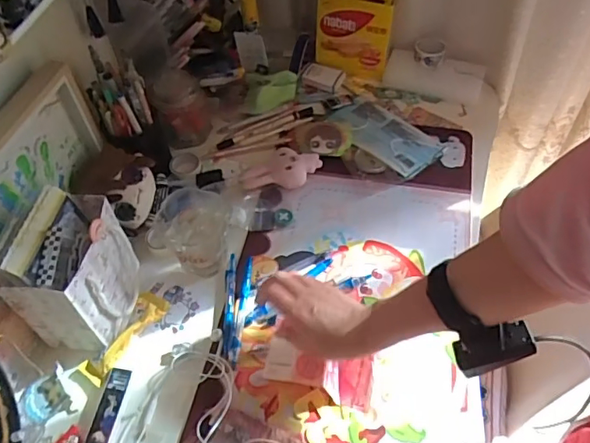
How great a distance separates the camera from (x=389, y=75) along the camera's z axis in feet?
2.88

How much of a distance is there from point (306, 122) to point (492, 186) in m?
0.41

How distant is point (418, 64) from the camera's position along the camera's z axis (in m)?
0.87

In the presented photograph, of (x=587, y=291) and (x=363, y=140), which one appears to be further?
(x=363, y=140)

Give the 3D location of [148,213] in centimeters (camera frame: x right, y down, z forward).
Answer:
(-19.7, -1.1, 68.9)

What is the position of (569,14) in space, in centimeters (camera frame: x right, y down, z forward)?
(37.5, -28.3, 70.2)

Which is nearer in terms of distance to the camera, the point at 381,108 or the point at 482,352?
the point at 482,352

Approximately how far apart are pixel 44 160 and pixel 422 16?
630mm

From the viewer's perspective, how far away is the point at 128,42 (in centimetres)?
76.5

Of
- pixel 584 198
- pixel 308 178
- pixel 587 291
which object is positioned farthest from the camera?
pixel 308 178

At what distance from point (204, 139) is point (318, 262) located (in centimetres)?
29.8

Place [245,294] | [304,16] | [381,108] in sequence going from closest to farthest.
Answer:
[245,294]
[381,108]
[304,16]

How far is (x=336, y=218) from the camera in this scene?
72.5 cm

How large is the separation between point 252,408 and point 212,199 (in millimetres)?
260

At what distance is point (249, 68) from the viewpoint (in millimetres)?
857

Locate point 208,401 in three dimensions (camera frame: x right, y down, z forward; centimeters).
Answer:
(-9.6, 20.0, 57.0)

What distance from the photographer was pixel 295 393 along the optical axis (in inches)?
22.76

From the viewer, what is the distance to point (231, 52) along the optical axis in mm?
854

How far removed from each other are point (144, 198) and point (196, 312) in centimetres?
16.7

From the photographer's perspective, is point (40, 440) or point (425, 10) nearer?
point (40, 440)

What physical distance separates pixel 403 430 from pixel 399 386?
1.90 inches

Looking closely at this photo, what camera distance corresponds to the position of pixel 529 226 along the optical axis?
378mm

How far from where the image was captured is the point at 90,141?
0.69 m
